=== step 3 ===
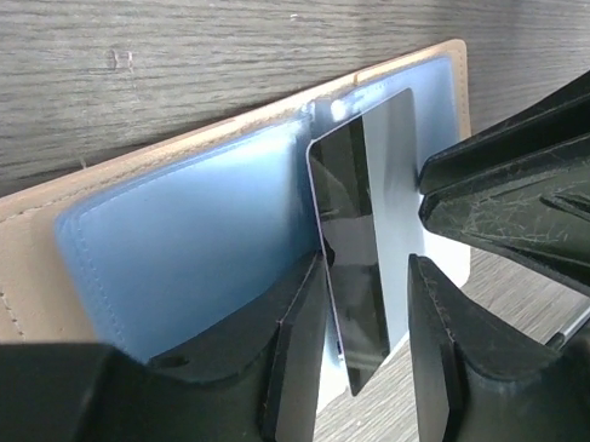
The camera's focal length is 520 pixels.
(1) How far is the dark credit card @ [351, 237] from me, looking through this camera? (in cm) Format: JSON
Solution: {"result_cm": 15.5}
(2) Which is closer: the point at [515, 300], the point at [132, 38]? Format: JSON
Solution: {"result": "point at [132, 38]"}
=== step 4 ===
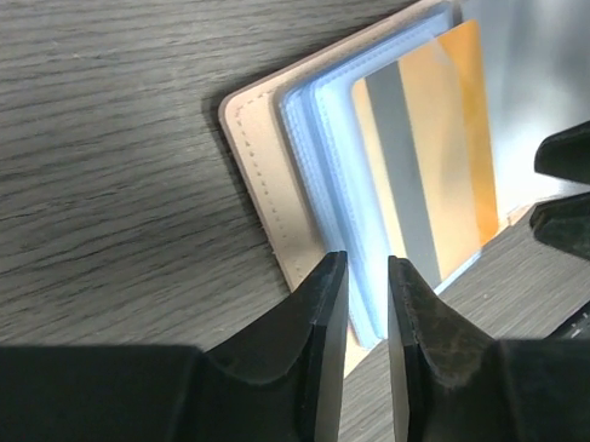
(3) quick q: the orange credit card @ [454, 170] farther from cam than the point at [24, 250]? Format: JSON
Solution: {"result": true}
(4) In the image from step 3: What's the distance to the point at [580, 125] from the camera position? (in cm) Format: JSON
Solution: {"result_cm": 15.1}
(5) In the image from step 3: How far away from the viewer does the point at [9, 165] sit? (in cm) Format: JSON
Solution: {"result_cm": 10.0}
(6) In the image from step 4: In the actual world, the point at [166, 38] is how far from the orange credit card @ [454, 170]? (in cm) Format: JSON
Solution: {"result_cm": 9.9}
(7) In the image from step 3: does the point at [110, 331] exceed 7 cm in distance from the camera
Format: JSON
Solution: {"result": true}
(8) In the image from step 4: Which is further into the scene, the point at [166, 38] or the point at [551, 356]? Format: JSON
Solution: {"result": "point at [166, 38]"}
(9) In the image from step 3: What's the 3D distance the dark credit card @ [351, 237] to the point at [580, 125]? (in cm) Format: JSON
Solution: {"result_cm": 8.0}
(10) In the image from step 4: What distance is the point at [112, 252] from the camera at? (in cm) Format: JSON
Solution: {"result_cm": 12.8}
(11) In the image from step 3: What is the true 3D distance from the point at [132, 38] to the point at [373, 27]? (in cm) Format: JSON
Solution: {"result_cm": 7.3}
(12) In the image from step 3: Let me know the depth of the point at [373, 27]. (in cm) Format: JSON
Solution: {"result_cm": 15.0}
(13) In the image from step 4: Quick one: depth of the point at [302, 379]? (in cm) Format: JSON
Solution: {"result_cm": 7.0}
